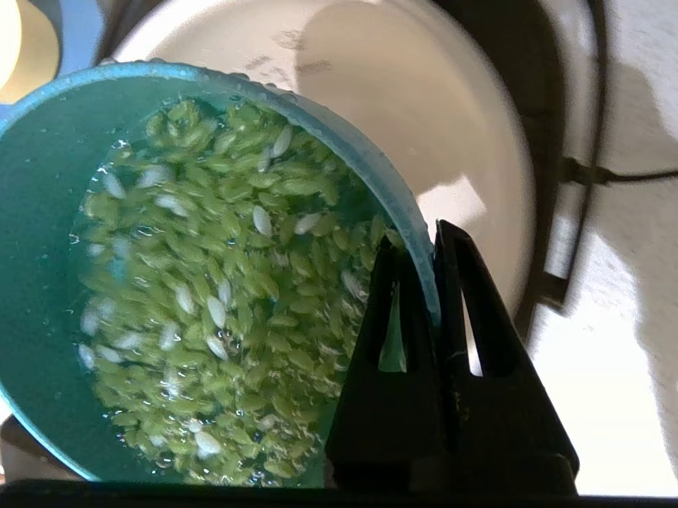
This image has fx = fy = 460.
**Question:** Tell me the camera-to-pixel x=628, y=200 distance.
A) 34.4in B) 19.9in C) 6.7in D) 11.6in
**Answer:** D)

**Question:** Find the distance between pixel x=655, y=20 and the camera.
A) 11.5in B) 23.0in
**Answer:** A)

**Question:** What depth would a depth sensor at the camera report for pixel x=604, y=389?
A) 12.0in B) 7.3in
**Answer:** A)

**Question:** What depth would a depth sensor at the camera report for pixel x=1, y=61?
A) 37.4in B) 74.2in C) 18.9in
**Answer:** C)

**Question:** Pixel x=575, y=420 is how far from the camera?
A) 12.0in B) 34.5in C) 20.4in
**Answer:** A)

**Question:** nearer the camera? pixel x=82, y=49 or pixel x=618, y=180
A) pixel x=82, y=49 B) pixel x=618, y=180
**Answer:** B)

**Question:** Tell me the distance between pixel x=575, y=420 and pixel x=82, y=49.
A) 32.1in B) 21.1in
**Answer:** B)

